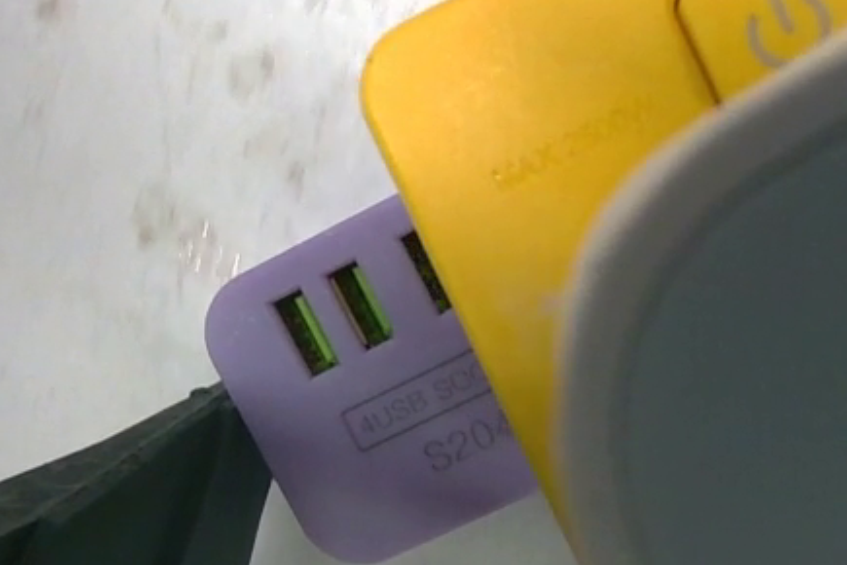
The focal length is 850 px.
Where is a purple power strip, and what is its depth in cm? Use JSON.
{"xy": [396, 460], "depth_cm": 12.6}
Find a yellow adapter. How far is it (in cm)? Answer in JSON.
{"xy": [546, 76], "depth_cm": 8.5}
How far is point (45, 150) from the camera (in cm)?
15.5
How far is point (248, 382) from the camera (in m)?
0.125
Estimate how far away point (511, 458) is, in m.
0.126
